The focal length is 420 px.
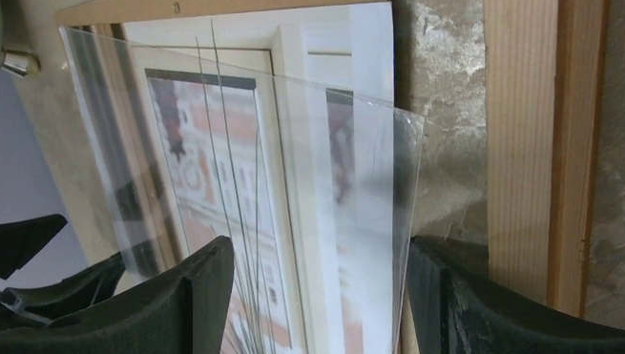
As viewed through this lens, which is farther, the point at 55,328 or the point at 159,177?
the point at 159,177

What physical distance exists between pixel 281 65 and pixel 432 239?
8.6 cm

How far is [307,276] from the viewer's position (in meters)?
0.196

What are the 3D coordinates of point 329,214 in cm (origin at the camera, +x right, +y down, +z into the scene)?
(0.7, 1.5, 17.0)

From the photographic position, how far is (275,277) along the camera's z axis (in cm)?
21.8

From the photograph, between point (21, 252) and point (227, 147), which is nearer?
point (227, 147)

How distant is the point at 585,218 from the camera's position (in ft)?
0.332

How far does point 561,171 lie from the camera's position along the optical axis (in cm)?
9.4

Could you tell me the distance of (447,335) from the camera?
0.316 ft

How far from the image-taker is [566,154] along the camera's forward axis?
9.3 cm

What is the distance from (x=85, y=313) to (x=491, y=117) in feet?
0.320

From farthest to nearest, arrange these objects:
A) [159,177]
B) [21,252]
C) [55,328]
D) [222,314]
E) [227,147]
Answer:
1. [21,252]
2. [159,177]
3. [227,147]
4. [222,314]
5. [55,328]

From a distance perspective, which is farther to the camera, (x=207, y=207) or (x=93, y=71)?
(x=93, y=71)

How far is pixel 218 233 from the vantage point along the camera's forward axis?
24.6 centimetres

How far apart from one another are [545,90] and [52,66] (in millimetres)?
404

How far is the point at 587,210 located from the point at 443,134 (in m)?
0.044

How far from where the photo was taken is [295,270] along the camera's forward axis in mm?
202

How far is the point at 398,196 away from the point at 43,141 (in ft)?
1.620

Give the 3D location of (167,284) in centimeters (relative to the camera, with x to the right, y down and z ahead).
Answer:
(-3.4, 2.5, 9.7)

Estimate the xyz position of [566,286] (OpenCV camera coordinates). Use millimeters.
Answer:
(67, 29, 105)

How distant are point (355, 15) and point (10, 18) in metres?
0.423

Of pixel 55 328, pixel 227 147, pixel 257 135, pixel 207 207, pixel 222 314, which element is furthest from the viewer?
pixel 207 207

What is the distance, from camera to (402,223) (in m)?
0.147
